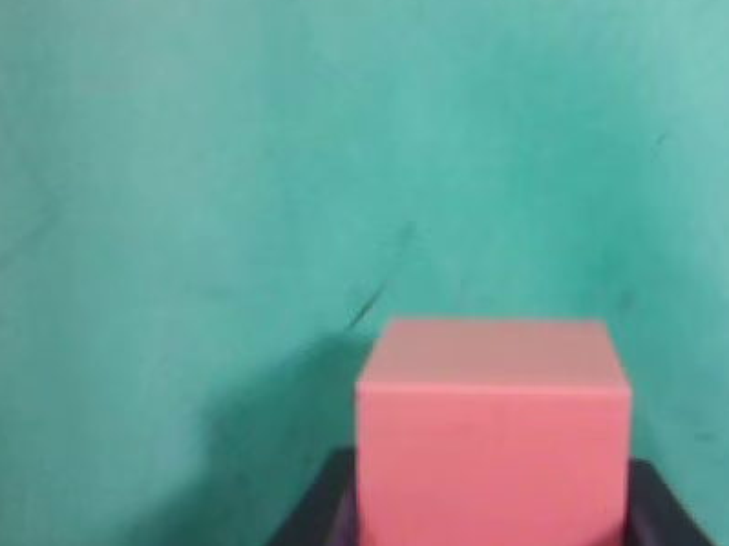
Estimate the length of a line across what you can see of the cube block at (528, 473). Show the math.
Actual size ≈ 3.2 cm
Opposite edges: (359, 472), (626, 475)
Apparent size = √((626 − 359)² + (475 − 472)²) = 267 px
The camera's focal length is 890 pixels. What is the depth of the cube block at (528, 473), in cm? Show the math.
Distance = focal length × actual size / apparent size = 890 × 3.2 / 267 = 10.7 cm
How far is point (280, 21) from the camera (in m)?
0.16
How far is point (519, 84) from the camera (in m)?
0.15
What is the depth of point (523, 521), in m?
0.11
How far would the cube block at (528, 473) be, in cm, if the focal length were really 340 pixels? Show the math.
Distance = focal length × actual size / apparent size = 340 × 3.2 / 267 = 4.1 cm
